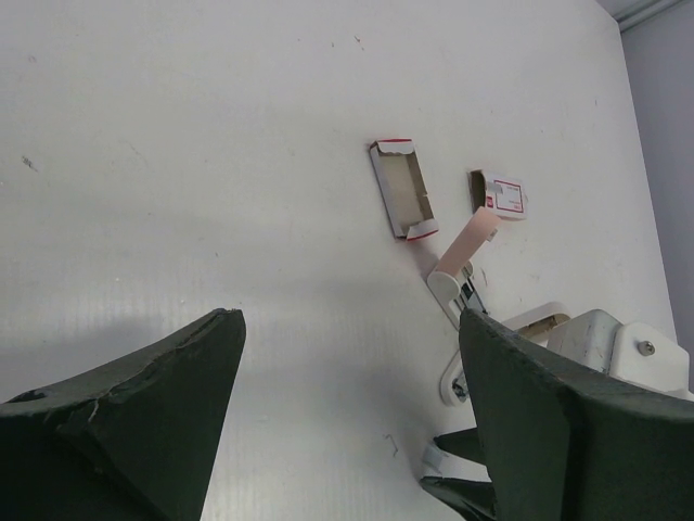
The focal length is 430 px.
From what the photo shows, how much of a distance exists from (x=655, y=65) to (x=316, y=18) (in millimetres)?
714

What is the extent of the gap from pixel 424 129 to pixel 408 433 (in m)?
0.235

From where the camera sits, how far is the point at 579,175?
527 millimetres

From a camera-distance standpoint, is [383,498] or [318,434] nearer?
[318,434]

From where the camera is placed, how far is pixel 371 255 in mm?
291

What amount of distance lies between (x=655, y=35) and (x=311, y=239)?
32.01 inches

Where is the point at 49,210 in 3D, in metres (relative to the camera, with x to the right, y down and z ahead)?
(-0.129, -0.024, 0.182)

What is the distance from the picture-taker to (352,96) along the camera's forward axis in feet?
1.006

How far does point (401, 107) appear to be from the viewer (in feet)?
1.108

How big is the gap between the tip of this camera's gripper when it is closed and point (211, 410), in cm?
5.4

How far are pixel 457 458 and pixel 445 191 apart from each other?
20.7cm

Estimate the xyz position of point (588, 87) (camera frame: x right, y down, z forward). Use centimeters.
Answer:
(34.3, -25.3, 59.9)

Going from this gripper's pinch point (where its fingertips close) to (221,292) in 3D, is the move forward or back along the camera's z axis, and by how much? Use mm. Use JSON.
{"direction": "forward", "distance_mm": 73}

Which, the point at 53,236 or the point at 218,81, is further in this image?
the point at 218,81

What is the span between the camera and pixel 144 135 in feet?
0.697

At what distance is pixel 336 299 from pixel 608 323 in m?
0.151

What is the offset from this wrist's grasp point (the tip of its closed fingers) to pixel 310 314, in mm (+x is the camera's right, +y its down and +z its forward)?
(-22, 11, 104)

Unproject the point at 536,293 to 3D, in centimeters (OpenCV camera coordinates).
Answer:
(18.5, 2.8, 41.6)

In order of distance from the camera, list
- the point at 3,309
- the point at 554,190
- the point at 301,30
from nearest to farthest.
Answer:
the point at 3,309, the point at 301,30, the point at 554,190

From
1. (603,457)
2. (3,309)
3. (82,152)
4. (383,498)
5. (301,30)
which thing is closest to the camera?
(603,457)

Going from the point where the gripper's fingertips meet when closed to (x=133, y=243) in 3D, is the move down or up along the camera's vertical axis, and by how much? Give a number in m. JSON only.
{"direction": "up", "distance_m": 0.028}

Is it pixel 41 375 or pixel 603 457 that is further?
pixel 41 375

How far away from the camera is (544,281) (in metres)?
0.430

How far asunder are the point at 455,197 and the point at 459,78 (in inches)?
4.81

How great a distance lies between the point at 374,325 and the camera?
283mm

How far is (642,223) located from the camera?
0.639 m

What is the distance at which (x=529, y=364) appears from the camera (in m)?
0.092
